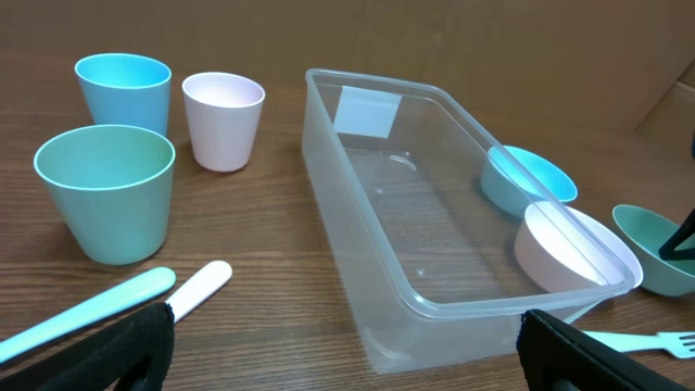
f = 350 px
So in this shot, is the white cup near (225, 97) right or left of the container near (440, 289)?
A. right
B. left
B
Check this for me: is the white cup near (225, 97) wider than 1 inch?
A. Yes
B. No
A
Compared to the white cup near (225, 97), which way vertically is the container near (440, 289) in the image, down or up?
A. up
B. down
B
